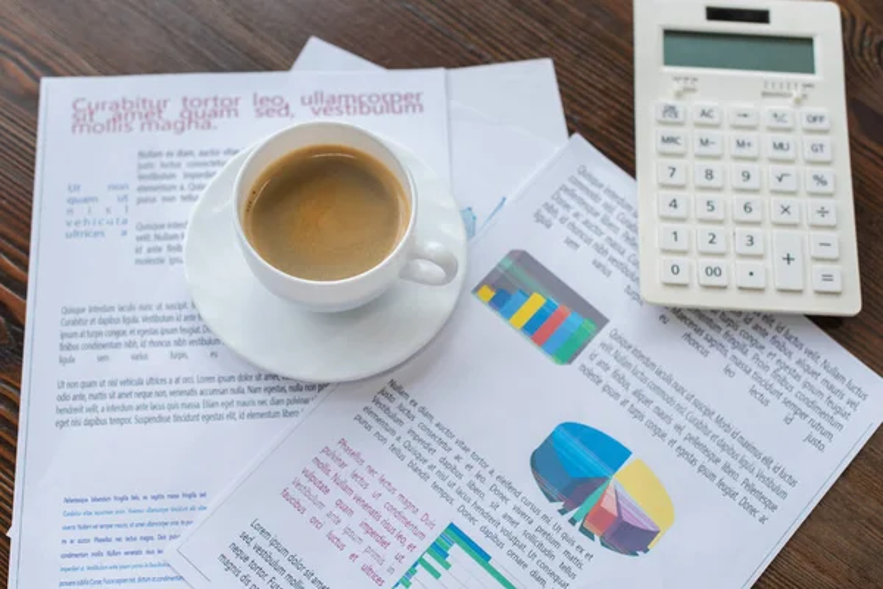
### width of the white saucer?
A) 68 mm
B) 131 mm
B

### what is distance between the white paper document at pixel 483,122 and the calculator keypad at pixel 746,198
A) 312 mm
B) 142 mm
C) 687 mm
B

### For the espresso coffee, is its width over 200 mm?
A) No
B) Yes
A

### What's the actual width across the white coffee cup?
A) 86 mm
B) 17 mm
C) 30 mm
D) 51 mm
A

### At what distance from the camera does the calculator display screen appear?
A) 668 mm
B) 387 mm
A

